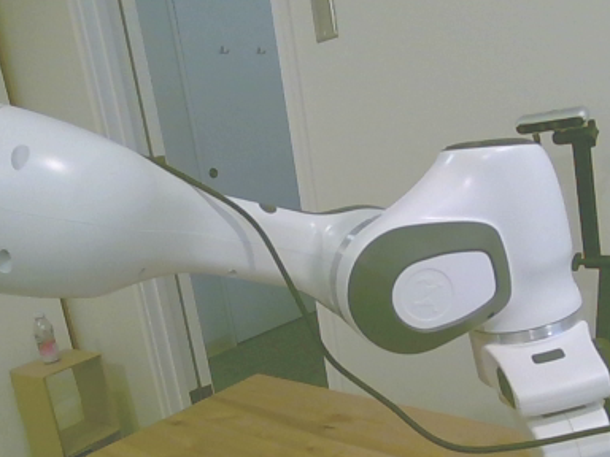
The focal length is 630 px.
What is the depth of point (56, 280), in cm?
35.0
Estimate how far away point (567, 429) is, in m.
0.400
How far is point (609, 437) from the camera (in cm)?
39.6
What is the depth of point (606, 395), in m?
0.398
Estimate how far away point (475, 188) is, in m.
0.408
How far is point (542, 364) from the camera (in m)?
0.418
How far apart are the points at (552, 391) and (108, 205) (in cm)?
28.9
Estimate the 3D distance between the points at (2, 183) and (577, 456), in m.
0.367
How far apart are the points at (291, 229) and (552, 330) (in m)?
0.210
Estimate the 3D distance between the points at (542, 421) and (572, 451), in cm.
2.6
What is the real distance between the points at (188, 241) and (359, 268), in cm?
13.5
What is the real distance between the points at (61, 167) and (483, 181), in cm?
25.1
